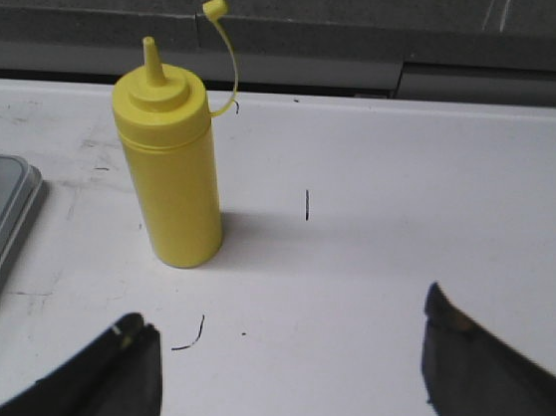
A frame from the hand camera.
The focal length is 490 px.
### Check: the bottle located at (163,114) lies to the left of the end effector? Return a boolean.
True

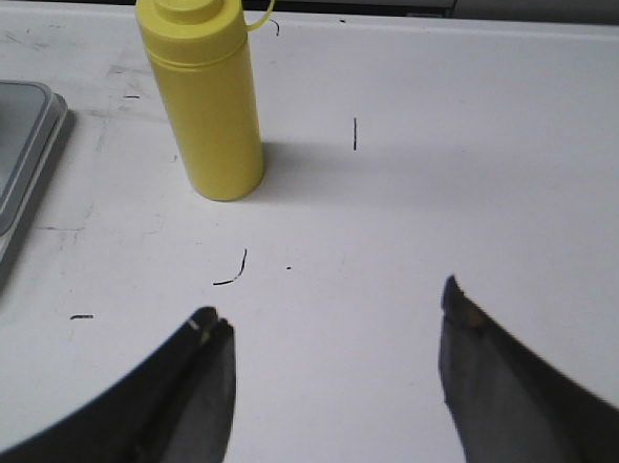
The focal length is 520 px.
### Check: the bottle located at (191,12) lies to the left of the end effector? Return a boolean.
True

